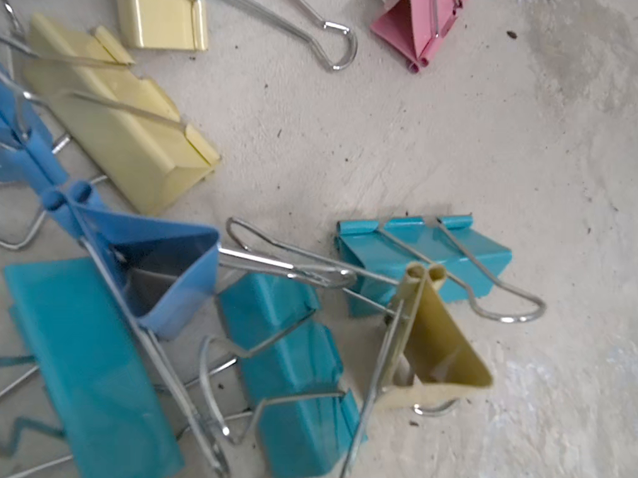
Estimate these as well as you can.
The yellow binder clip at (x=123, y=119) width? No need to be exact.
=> 1in
